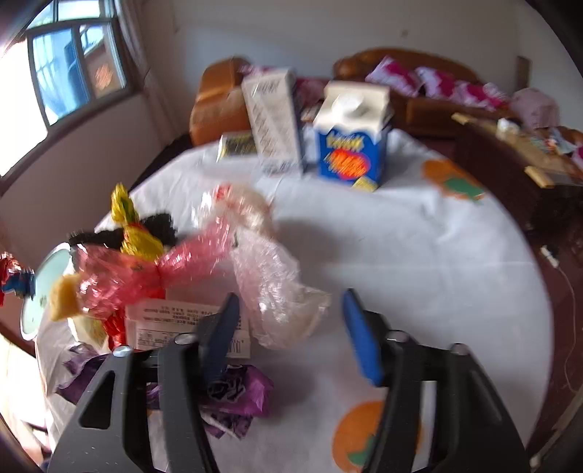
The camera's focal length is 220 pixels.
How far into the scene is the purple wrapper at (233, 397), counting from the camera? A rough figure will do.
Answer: Roughly 10 centimetres.
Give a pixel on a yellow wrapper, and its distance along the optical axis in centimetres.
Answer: (127, 221), 17 centimetres
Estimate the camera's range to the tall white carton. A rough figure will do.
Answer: Roughly 23 centimetres.
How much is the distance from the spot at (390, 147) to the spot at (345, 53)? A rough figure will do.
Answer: Roughly 251 centimetres.
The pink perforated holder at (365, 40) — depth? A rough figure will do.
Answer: Not found.
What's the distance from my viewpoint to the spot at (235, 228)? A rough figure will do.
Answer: Roughly 15 centimetres.
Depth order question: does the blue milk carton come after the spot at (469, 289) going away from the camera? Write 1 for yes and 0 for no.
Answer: 1
